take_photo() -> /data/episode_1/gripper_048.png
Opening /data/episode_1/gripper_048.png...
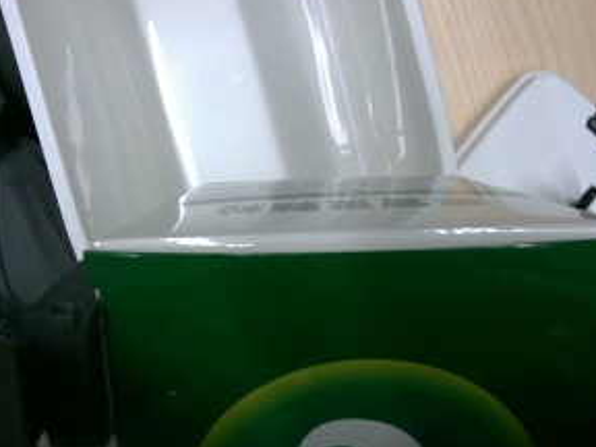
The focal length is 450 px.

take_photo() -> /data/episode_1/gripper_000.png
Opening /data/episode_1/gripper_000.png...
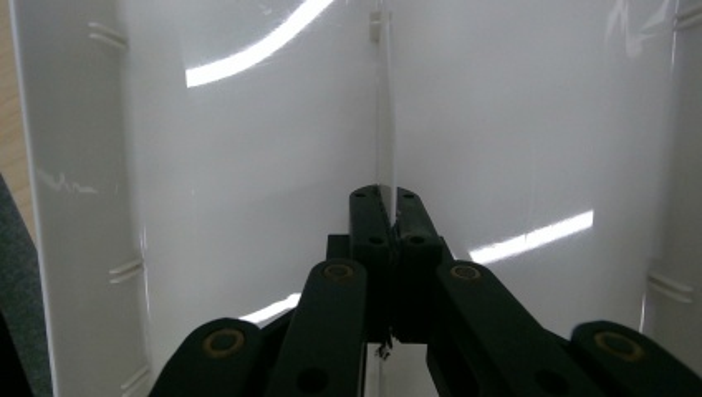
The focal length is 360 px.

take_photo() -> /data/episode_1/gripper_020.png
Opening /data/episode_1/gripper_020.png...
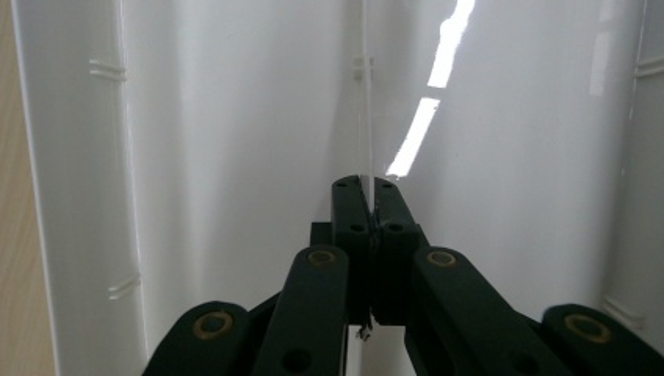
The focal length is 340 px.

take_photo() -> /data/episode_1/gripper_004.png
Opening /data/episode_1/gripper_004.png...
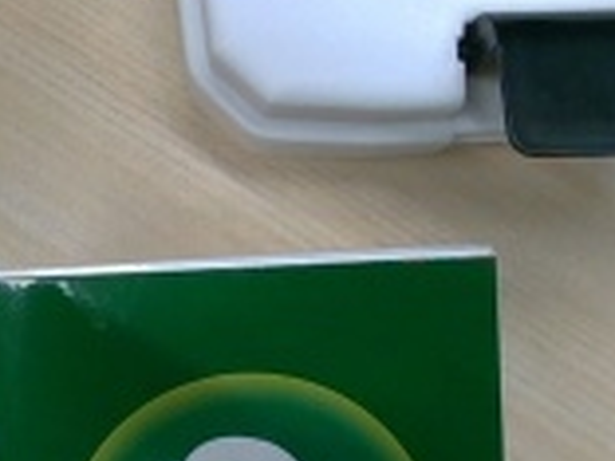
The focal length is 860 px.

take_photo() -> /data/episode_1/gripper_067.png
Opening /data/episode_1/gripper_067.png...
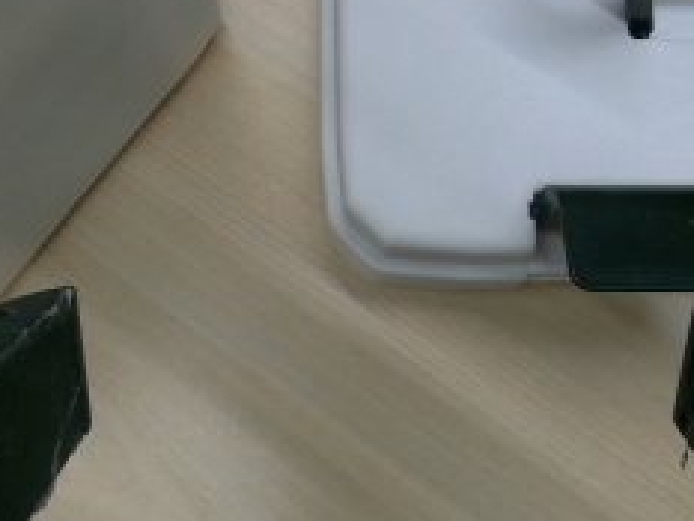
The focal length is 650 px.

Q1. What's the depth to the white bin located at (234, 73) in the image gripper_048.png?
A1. 0.326 metres

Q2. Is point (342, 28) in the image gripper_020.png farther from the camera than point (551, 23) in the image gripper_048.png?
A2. No

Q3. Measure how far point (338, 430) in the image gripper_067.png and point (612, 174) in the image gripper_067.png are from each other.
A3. 0.104 metres

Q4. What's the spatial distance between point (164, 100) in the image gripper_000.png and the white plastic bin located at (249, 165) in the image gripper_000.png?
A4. 0.053 metres

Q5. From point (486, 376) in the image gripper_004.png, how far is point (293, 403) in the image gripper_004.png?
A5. 0.027 metres

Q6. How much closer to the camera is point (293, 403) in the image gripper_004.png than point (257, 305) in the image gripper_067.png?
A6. 0.078 metres

